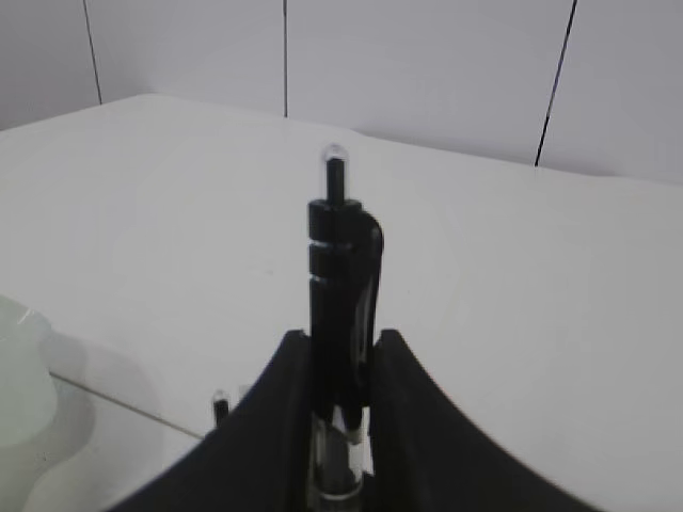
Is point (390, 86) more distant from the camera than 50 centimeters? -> Yes
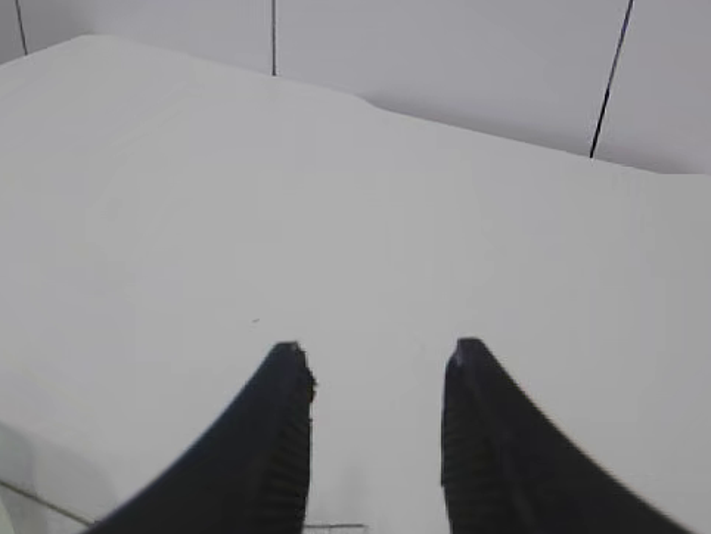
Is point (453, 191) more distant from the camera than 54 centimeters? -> Yes
